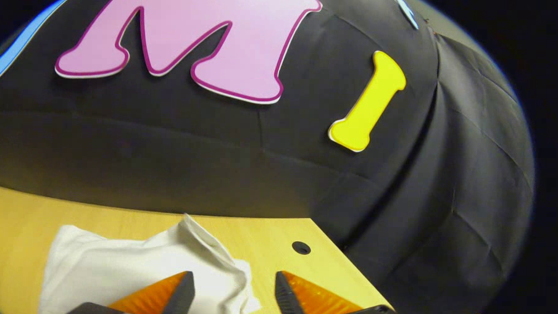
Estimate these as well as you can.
Prompt: Compute the depth of the surface at (331, 71) in camera coordinates.
Options: 0.205 m | 0.376 m
Response: 0.376 m

Prompt: Where along the depth axis is the surface at (87, 177), counting from the camera?
Options: 0.124 m | 0.241 m | 0.064 m
Response: 0.241 m

Prompt: Tell me how far it is between the surface at (236, 88) and the surface at (257, 115).
Options: 0.153 m | 0.074 m | 0.035 m
Response: 0.074 m

